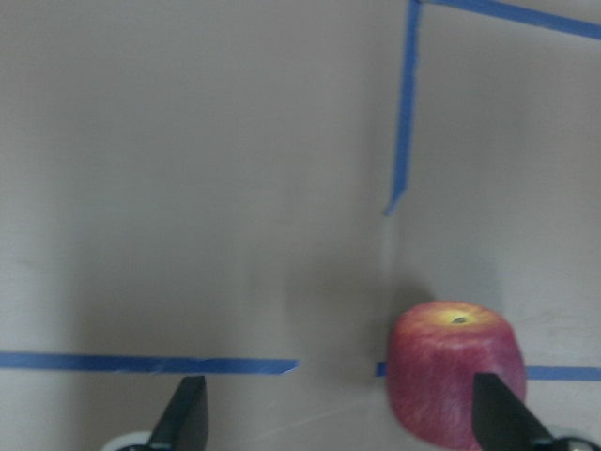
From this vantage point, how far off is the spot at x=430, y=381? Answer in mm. I'd estimate 221mm.
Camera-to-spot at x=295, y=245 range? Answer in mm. 265mm.
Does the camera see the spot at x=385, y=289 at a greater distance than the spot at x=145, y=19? Yes
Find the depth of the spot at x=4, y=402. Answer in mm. Roughly 241mm.
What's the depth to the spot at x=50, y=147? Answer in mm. Estimated at 236mm.
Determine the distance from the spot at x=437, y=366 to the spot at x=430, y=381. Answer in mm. Around 8mm, point to point.
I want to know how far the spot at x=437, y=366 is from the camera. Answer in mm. About 220mm from the camera.
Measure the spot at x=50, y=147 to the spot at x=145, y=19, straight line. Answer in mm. Best guess: 88mm.
